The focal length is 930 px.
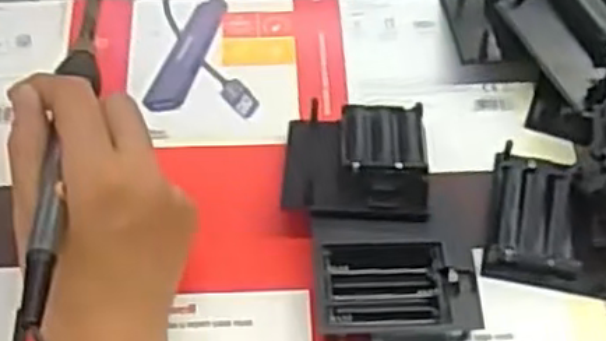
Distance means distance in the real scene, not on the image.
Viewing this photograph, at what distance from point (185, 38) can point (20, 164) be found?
18.7 cm

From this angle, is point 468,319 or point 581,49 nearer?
point 468,319

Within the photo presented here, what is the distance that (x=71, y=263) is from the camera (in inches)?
15.78

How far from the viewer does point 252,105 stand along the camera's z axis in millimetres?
546

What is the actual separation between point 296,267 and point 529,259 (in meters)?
0.12

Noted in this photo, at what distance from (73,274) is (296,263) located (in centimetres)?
12.6

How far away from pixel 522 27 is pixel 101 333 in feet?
0.97

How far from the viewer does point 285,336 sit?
46.1 cm

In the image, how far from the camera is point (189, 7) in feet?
1.92

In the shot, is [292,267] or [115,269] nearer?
[115,269]

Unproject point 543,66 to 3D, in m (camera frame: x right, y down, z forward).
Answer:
(0.138, -0.060, 0.527)

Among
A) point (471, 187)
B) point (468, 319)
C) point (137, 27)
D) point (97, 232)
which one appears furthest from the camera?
point (137, 27)

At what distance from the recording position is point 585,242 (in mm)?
494

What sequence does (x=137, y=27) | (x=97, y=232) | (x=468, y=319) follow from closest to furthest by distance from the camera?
(x=97, y=232) → (x=468, y=319) → (x=137, y=27)

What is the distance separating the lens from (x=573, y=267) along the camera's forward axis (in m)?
0.47

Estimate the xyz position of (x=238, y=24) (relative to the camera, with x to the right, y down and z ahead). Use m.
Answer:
(-0.040, -0.091, 0.582)

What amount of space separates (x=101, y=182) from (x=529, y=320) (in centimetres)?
22.5

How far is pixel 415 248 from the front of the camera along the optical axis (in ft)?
1.55

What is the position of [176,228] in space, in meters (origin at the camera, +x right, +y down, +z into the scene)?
(-0.056, 0.026, 0.419)

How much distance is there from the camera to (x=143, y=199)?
1.339 feet

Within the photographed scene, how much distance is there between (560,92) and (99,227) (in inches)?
10.73

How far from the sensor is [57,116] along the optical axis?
41.9 cm
